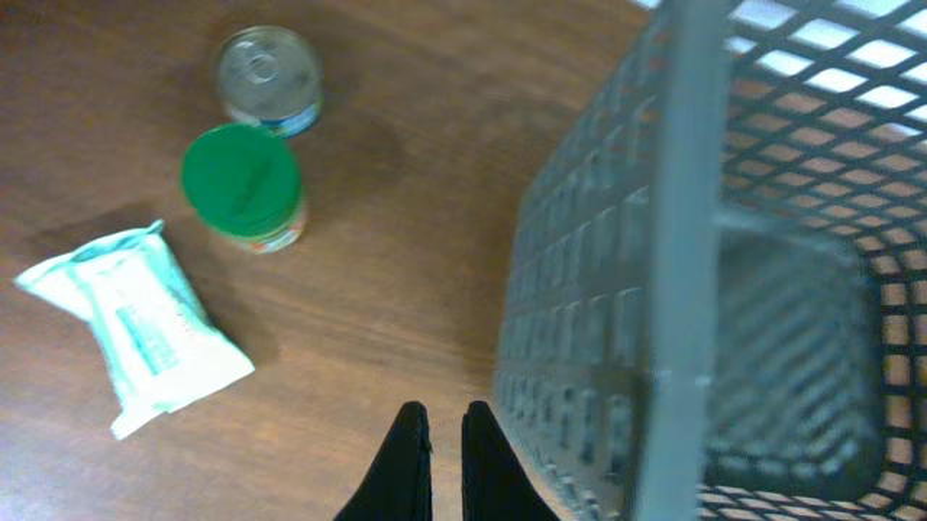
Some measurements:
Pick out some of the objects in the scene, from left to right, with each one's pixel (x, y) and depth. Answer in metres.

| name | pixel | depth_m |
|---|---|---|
| white plastic packet | [162, 352] | 0.300 |
| green lid jar | [242, 181] | 0.281 |
| silver metal can | [268, 77] | 0.345 |

